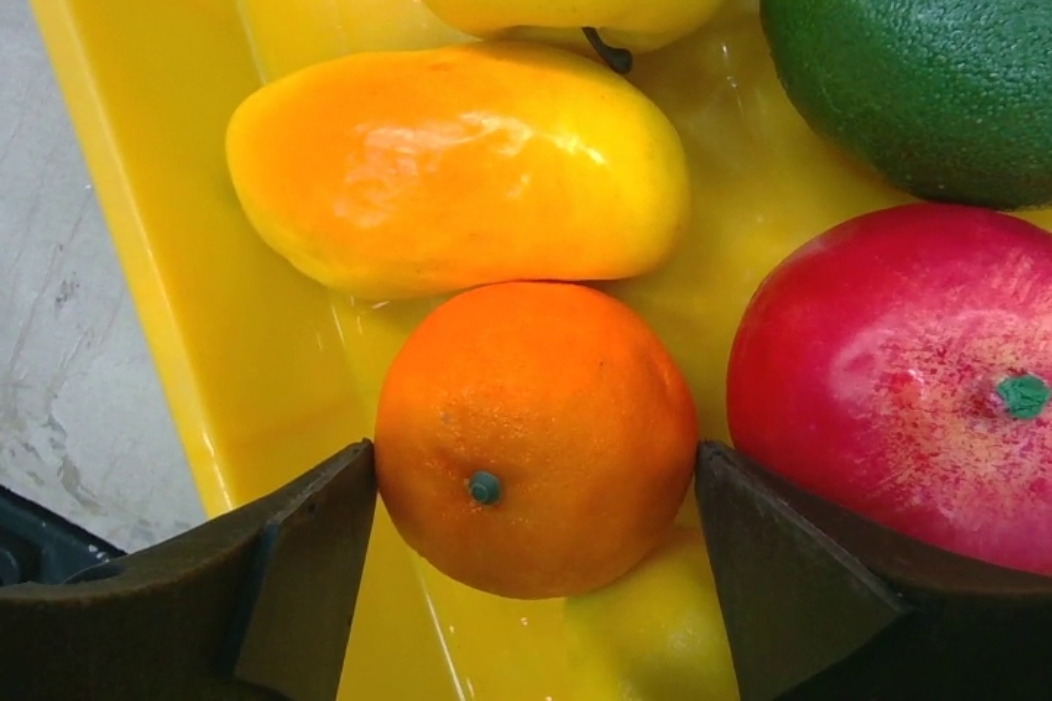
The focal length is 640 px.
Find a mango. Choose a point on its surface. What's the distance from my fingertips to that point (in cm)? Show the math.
Where the fingertips would meet: at (536, 471), depth ≈ 14.8 cm
Mango: at (452, 167), depth ≈ 13.8 cm
Ahead = object depth − fingertip depth = 13.8 − 14.8 = -1.0 cm
Right of the fingertips ≈ -1.8 cm
Down from the fingertips ≈ -6.8 cm
Distance = √(ahead² + right² + down²) = √((-1.0)² + (-1.8)² + (-6.8)²) = 7.1 cm
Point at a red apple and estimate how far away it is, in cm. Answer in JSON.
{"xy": [940, 372], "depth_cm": 10.3}
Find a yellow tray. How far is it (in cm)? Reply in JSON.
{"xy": [271, 349], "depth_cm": 17.1}
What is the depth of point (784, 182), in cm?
16.3
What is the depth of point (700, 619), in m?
0.131
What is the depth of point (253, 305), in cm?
16.9
